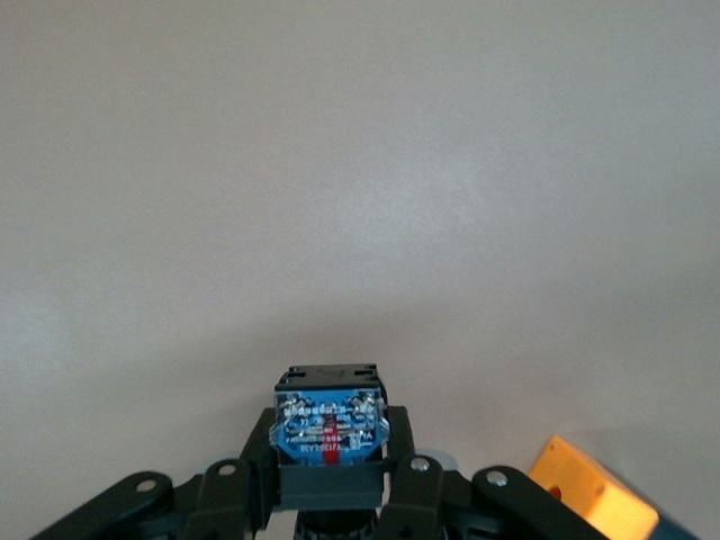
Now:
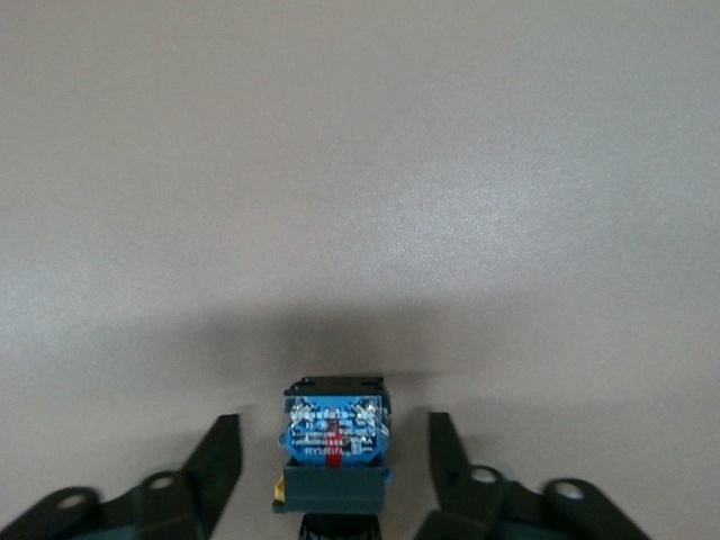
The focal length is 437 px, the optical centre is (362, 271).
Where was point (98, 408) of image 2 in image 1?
[197, 337]
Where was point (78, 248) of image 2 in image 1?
[172, 252]
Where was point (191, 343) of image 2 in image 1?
[244, 294]
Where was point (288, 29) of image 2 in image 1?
[271, 118]
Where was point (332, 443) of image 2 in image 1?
moved
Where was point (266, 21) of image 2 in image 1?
[258, 115]
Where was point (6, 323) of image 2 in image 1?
[137, 299]
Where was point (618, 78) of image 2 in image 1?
[445, 125]
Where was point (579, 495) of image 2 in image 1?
on the gripper
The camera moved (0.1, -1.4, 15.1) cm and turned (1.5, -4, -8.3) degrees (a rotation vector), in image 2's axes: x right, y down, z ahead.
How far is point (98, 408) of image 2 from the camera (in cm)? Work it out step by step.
In image 1: (197, 337)
Lens distortion: small
With the camera's turn undone = (197, 337) rotated by (-1.5, 4, 8.3) degrees = (222, 325)
Shift in x = 222 - 98 = 124 px
Pixels from centre = 222 - 362 = -140 px
Depth = (focal length * move right - pixels from centre * move ahead) / shift = (437 * 0.1 - (-140) * 15.1) / 124 = (43.7 - (-2114)) / 124 = 2157.7 / 124 = 17.4 cm
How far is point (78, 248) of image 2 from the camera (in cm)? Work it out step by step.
In image 1: (172, 252)
Lens distortion: small
With the camera's turn undone = (172, 252) rotated by (-1.5, 4, 8.3) degrees = (211, 239)
Shift in x = 211 - 78 = 133 px
Pixels from centre = 211 - 362 = -151 px
Depth = (focal length * move right - pixels from centre * move ahead) / shift = (437 * 0.1 - (-151) * 15.1) / 133 = (43.7 - (-2280.1)) / 133 = 2323.8 / 133 = 17.5 cm
